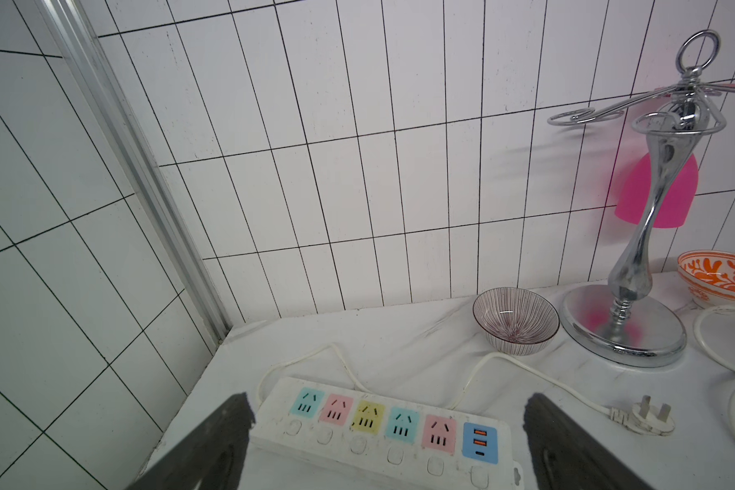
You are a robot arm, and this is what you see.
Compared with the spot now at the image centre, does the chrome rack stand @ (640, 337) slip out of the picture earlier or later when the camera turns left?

earlier

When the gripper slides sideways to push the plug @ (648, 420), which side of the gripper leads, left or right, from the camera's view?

right

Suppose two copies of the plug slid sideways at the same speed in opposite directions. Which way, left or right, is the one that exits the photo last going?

left

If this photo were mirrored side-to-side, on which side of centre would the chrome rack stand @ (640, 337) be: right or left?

left

